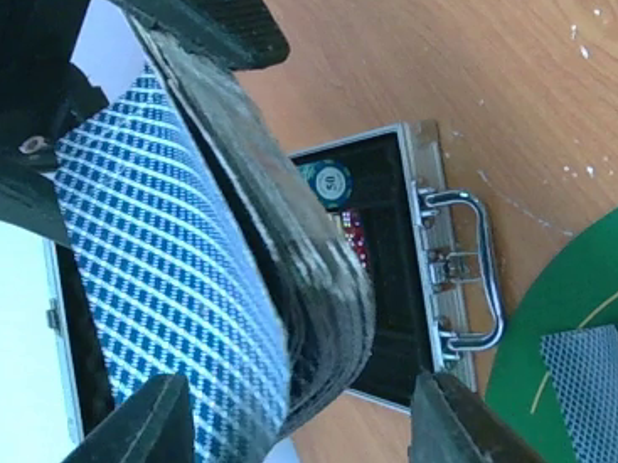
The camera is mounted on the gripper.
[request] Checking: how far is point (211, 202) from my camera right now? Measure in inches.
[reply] Somewhere near 4.1 in.
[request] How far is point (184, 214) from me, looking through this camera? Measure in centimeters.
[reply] 11.3 cm, roughly.
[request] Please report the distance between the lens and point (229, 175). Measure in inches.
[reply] The camera is 3.8 in from point (229, 175).
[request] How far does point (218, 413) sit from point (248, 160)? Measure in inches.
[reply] I'd say 1.5 in.
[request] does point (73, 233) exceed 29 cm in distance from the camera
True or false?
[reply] false
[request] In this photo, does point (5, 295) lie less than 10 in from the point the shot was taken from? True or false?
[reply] false
